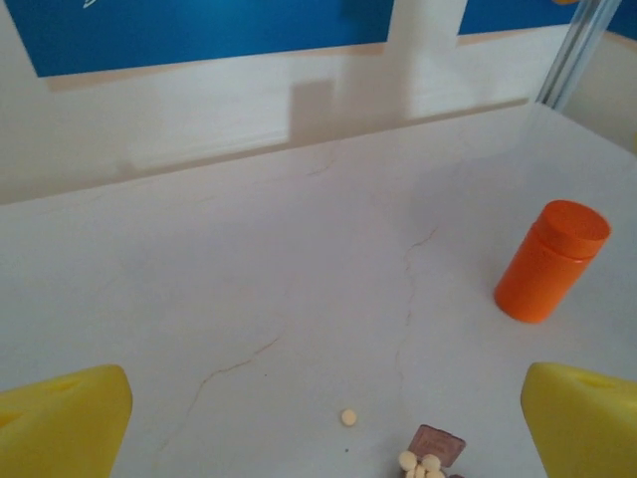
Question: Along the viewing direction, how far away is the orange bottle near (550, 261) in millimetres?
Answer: 316

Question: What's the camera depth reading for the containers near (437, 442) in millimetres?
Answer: 239

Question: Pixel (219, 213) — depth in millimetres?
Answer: 450

